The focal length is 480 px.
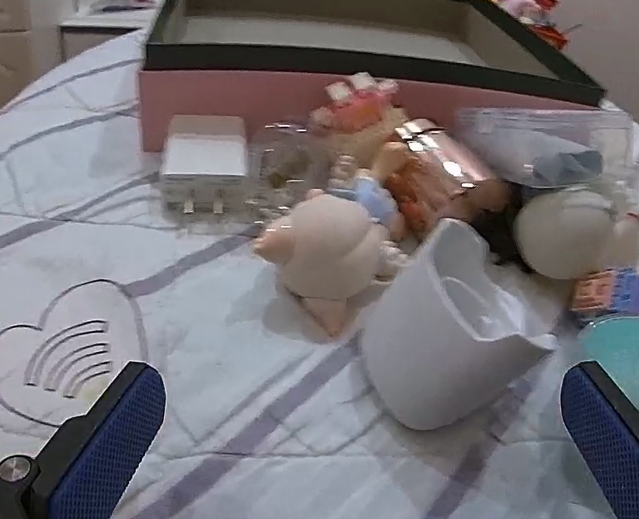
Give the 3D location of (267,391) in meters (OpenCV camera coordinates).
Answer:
(-0.017, 0.043, 0.152)

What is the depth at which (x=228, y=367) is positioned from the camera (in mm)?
156

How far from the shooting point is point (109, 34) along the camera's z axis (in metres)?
1.07

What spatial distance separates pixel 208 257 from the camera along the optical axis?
0.619 ft

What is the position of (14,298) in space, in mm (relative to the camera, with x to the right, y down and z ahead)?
(-117, 17, 157)

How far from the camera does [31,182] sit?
202 millimetres

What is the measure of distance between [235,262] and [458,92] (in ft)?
0.50

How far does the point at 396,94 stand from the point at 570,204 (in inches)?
4.26

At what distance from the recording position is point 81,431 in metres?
0.08

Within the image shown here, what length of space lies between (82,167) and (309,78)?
0.12 m

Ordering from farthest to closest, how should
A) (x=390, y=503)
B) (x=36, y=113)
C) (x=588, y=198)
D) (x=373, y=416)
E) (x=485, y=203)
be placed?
(x=36, y=113)
(x=485, y=203)
(x=588, y=198)
(x=373, y=416)
(x=390, y=503)

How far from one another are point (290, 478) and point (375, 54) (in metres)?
0.19

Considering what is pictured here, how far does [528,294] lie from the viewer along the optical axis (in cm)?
20.1

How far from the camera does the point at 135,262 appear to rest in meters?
0.18

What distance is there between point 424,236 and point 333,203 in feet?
0.18

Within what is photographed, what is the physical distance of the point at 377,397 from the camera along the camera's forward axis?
0.514 ft

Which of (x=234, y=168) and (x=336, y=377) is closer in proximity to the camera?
(x=336, y=377)

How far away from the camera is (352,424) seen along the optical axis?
5.82 inches

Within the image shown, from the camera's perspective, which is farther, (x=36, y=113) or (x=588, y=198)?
(x=36, y=113)

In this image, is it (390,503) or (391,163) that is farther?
(391,163)

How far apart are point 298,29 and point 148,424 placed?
0.36 m

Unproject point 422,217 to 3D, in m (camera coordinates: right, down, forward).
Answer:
(0.044, -0.018, 0.202)

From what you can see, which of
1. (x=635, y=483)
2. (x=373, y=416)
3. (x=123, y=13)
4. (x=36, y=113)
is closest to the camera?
(x=635, y=483)
